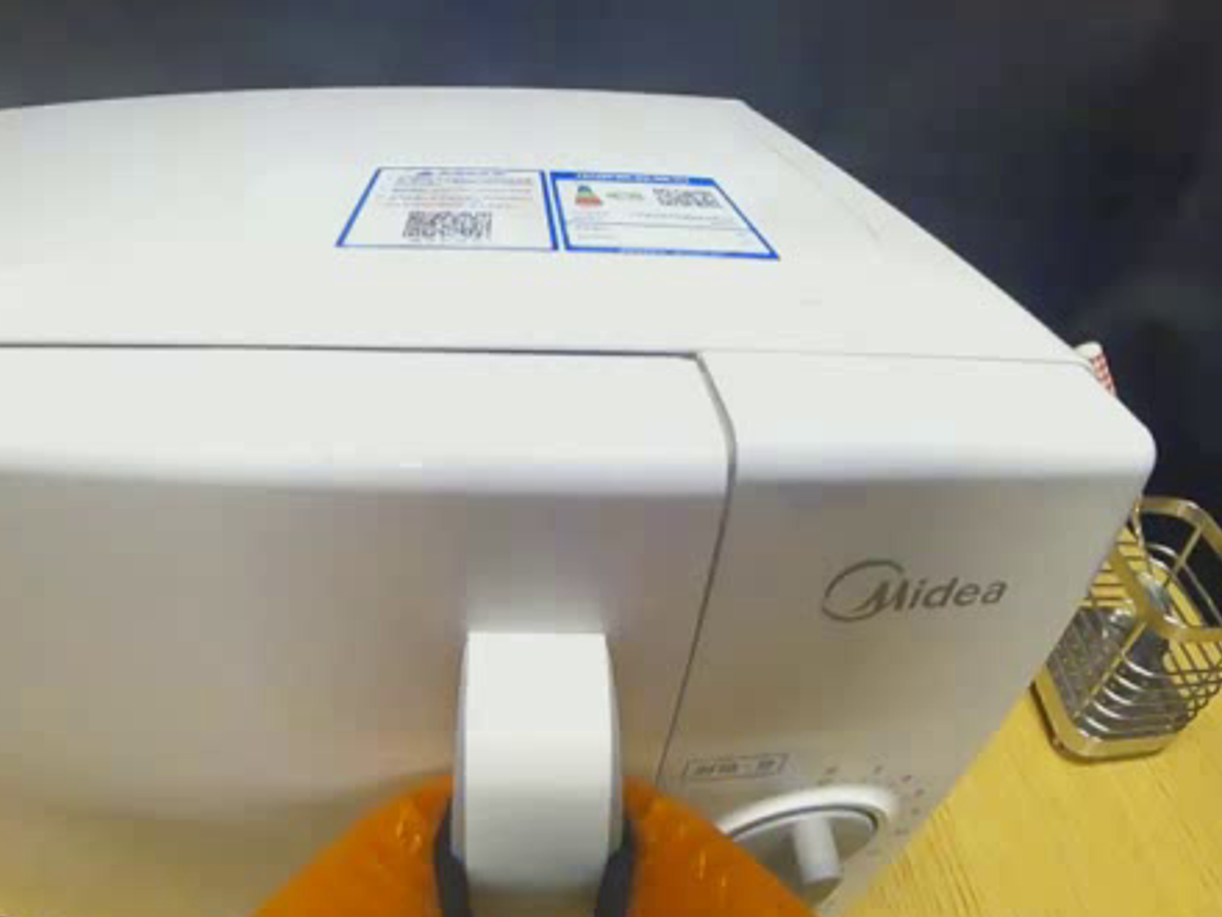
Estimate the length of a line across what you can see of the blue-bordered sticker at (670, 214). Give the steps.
True size ≈ 4.0 cm
Edges: (552, 210), (746, 218)
Apparent size = √((746 - 552)² + (218 - 210)²) = 194 px
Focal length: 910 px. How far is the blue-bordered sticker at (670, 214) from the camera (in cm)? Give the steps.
Depth = focal length · true size / apparent size = 910 · 4.0 / 194 = 18.8 cm
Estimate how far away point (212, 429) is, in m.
0.106
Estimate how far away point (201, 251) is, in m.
0.153
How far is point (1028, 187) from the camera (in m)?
0.528
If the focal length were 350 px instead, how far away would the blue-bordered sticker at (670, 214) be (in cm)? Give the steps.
Depth = focal length · true size / apparent size = 350 · 4.0 / 194 = 7.2 cm
